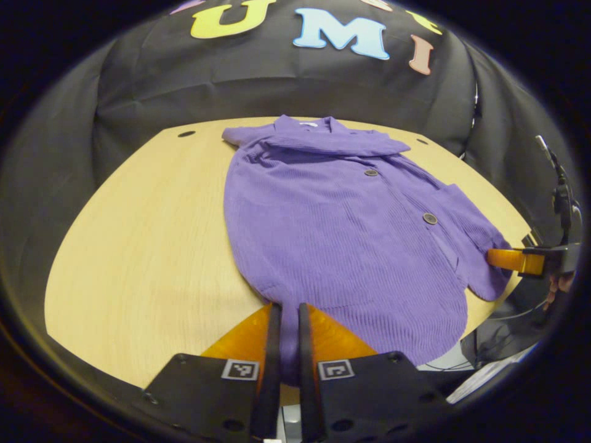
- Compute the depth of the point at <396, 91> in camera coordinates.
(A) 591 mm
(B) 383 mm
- (A) 591 mm
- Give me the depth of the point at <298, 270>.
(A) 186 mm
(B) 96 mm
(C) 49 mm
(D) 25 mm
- (A) 186 mm
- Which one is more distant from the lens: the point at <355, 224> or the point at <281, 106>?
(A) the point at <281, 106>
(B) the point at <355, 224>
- (A) the point at <281, 106>
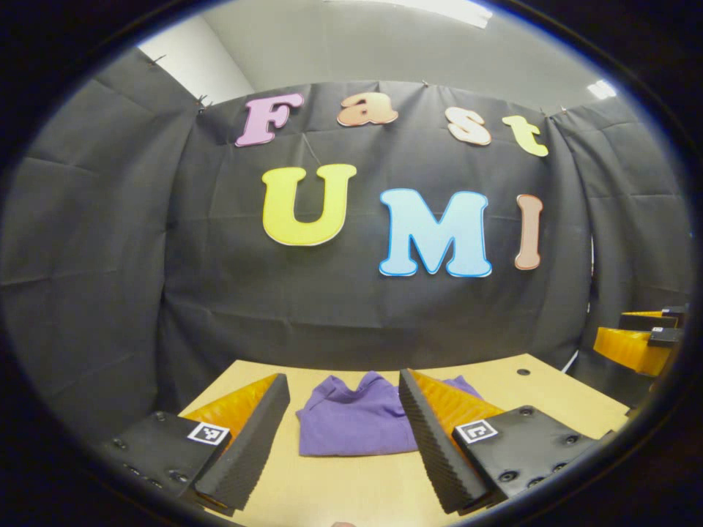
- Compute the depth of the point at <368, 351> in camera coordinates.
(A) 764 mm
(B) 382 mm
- (A) 764 mm
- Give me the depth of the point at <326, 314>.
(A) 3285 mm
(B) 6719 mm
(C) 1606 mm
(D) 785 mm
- (D) 785 mm
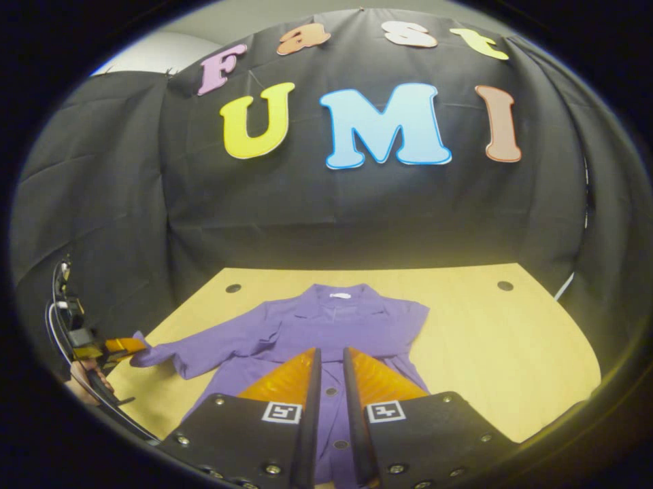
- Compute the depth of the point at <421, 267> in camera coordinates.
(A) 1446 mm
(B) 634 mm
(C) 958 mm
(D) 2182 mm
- (B) 634 mm
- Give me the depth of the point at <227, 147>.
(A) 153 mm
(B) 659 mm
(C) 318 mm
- (B) 659 mm
